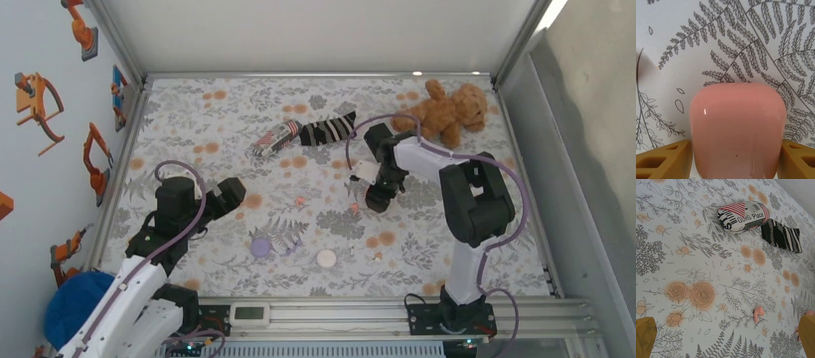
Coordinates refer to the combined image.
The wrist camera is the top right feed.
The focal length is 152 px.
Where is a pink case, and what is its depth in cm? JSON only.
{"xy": [737, 115], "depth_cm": 6.3}
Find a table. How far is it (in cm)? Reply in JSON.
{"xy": [724, 31], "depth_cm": 6.8}
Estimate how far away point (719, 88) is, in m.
0.067
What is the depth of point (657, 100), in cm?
8.2
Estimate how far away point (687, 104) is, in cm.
8.3
